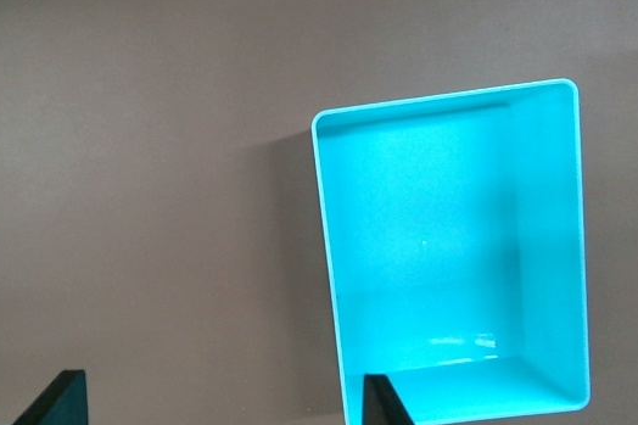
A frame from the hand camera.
To line up with the turquoise bin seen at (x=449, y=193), the gripper must shift right.
Seen from the camera, the turquoise bin lies at a depth of 21.2in.
